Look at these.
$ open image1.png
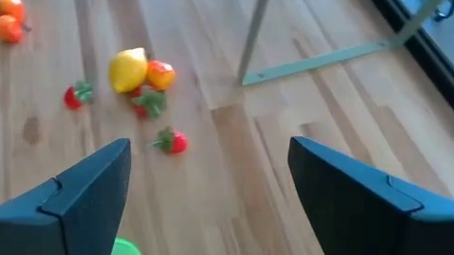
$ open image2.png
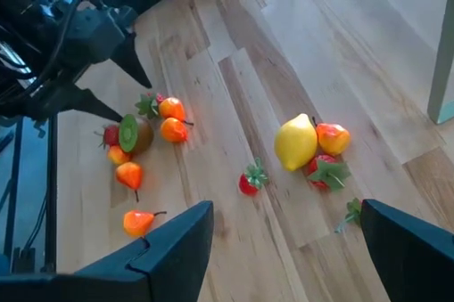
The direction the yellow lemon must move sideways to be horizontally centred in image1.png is right.
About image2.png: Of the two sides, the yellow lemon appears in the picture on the right.
